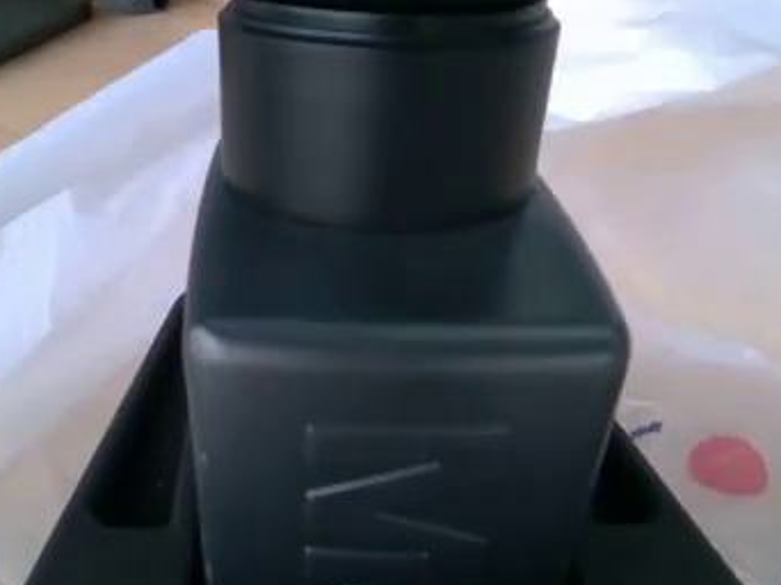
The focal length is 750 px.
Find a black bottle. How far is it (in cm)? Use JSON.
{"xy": [405, 330], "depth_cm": 5.8}
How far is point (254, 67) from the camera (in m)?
0.066
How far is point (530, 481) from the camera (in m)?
0.063
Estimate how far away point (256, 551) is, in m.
0.068
